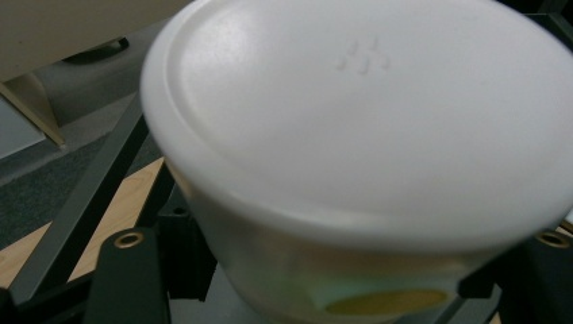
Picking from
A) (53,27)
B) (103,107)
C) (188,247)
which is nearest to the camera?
(188,247)

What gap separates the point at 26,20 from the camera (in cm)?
113.7

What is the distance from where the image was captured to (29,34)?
1165 millimetres

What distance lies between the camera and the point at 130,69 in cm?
161.5

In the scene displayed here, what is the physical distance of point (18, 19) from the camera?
112.5 cm

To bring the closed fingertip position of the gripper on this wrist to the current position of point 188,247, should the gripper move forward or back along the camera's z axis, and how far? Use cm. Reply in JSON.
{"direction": "back", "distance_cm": 3.6}

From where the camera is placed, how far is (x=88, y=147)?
4.412 feet

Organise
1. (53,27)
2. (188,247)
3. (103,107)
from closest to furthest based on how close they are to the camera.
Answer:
(188,247), (53,27), (103,107)

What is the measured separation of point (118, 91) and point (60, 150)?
15.38 inches

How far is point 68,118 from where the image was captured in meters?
1.434

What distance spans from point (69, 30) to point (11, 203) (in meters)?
0.749

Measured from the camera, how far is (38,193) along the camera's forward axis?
120.1cm

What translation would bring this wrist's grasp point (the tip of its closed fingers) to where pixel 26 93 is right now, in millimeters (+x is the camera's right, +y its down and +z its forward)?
(-1179, -316, 1194)

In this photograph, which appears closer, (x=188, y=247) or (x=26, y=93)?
(x=188, y=247)

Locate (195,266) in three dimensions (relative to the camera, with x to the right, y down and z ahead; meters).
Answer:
(-0.024, 0.028, 0.078)

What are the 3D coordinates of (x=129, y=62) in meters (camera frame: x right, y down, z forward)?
(-0.896, -0.567, 1.658)

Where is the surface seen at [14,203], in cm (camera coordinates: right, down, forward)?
(-110.3, 16.5, 117.9)

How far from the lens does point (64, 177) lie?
4.086 ft

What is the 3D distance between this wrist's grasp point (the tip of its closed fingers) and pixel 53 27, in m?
1.545

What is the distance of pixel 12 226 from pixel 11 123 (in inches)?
16.76

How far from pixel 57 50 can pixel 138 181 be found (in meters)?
1.302

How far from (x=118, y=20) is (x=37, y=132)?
611 mm

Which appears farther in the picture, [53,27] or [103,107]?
[103,107]

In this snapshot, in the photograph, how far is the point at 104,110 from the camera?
57.41 inches

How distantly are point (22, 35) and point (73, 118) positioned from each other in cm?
39.2
